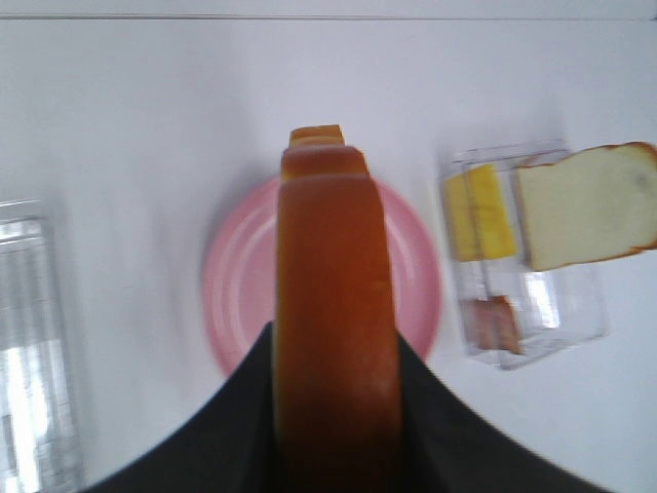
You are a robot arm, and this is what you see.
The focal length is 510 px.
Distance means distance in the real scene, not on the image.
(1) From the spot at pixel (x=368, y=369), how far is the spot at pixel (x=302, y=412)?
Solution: 1.1 cm
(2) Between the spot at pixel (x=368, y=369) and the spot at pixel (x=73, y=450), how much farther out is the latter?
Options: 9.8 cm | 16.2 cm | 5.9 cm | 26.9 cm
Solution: 26.9 cm
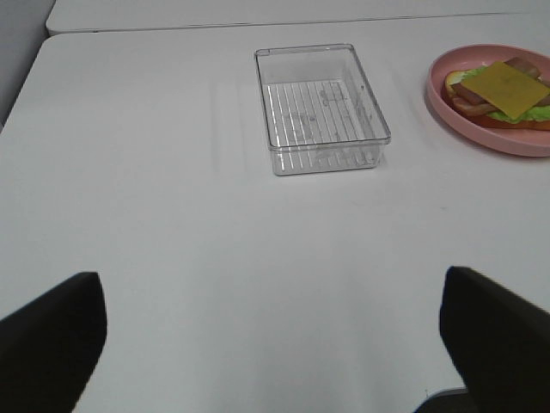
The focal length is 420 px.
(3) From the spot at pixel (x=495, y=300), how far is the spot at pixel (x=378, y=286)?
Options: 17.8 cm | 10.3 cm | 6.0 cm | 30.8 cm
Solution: 30.8 cm
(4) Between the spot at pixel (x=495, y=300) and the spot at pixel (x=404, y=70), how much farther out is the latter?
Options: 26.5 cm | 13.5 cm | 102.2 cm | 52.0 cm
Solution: 52.0 cm
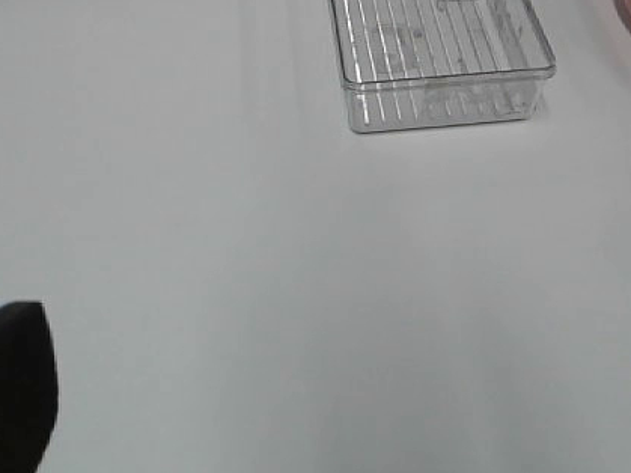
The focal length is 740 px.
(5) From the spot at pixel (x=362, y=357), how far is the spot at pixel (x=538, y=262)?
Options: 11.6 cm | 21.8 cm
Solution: 11.6 cm
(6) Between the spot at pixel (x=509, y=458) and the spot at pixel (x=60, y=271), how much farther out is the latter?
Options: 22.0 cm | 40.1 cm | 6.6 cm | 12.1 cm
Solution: 6.6 cm
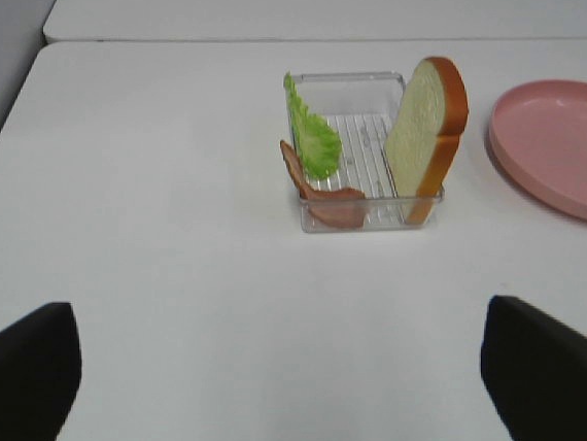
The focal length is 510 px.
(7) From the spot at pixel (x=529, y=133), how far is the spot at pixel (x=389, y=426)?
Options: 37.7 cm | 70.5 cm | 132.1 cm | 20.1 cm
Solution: 37.7 cm
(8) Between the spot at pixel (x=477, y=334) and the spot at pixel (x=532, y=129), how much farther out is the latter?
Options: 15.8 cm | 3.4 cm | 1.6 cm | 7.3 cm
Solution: 15.8 cm
